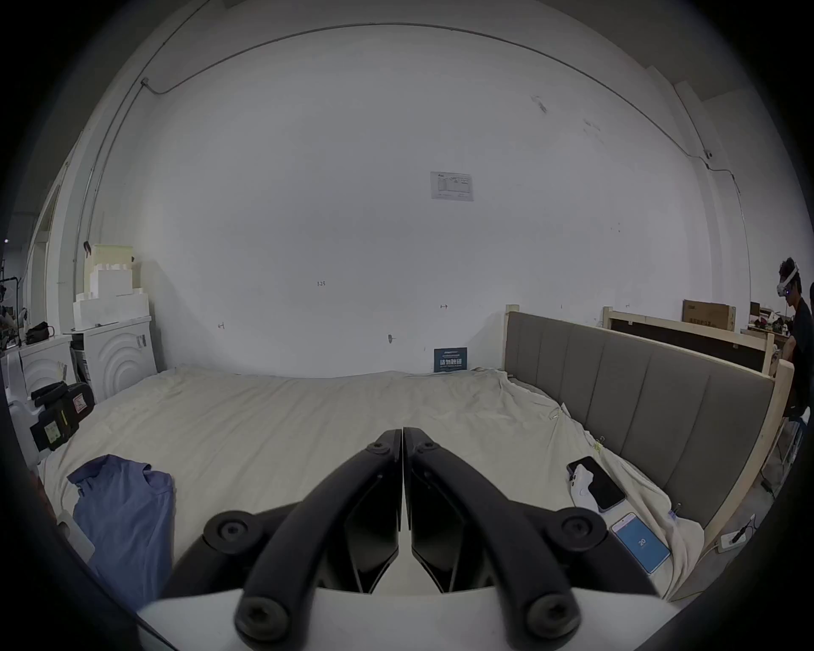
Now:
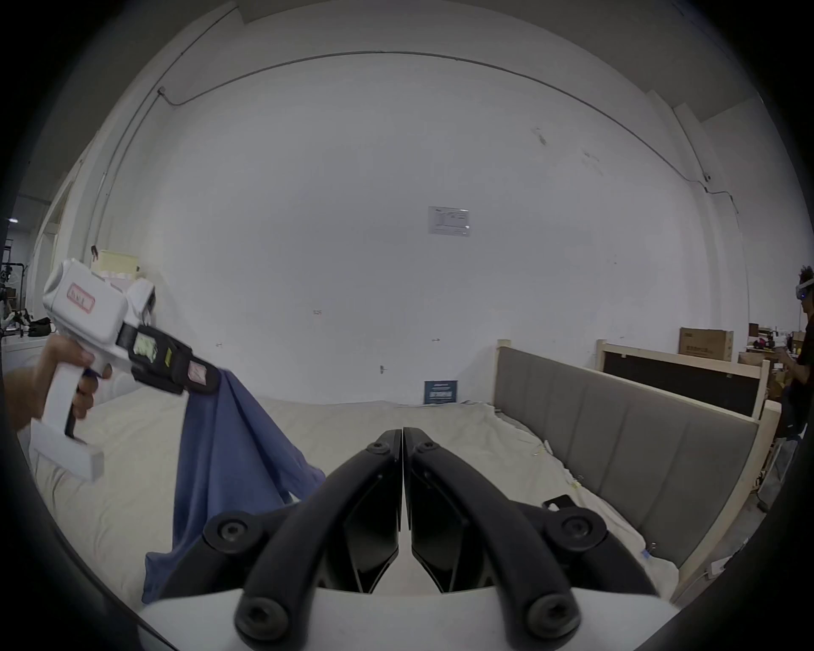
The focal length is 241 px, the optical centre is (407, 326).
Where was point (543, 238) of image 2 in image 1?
[547, 204]
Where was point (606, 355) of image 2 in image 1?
[612, 322]
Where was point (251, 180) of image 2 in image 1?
[245, 156]
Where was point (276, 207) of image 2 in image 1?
[273, 180]
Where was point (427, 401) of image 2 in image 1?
[438, 369]
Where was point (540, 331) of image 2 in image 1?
[548, 297]
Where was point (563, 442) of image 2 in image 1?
[581, 404]
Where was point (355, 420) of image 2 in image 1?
[365, 391]
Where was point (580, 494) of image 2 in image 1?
[603, 455]
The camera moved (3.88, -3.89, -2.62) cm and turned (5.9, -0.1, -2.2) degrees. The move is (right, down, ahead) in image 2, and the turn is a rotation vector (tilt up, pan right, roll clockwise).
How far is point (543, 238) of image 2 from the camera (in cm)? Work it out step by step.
Match in image 1: (547, 204)
Lens distortion: too large to triangulate
Depth ~ 123.5 cm
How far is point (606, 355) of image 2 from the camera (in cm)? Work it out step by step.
Match in image 1: (612, 322)
Lens distortion: too large to triangulate
Depth ~ 125.6 cm
